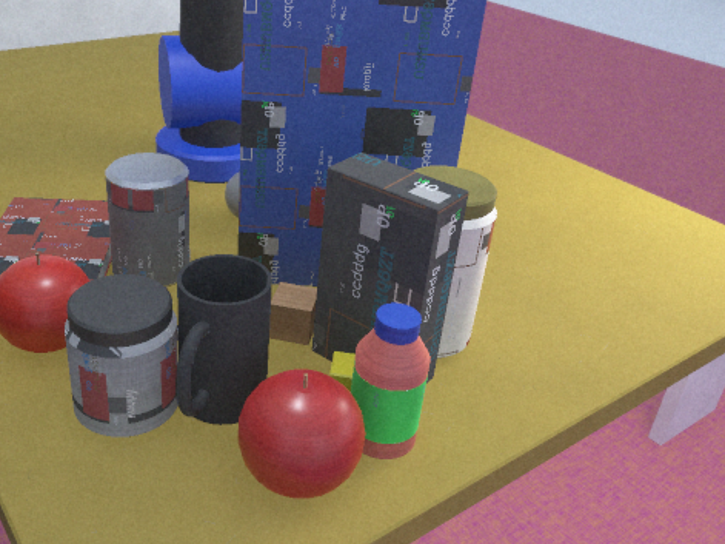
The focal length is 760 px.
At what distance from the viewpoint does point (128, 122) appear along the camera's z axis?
103.7 centimetres

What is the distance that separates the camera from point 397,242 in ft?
1.779

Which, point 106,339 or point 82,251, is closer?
point 106,339

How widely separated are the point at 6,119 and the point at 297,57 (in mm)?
595

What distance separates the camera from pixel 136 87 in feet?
3.822

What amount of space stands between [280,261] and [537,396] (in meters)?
0.256

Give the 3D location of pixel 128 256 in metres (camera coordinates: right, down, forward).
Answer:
(-0.212, -0.014, 0.670)

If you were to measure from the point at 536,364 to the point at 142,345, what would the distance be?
338 mm

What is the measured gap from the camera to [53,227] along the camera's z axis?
0.730m

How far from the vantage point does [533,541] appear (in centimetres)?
153.7

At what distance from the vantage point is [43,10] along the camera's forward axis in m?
1.282

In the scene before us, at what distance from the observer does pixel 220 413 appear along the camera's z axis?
1.803 feet

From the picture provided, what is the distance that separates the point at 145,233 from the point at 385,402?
0.277 meters

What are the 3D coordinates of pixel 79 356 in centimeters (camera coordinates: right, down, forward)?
(-19.0, 5.7, 49.4)

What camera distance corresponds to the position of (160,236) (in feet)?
2.175

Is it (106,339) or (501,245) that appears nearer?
(106,339)
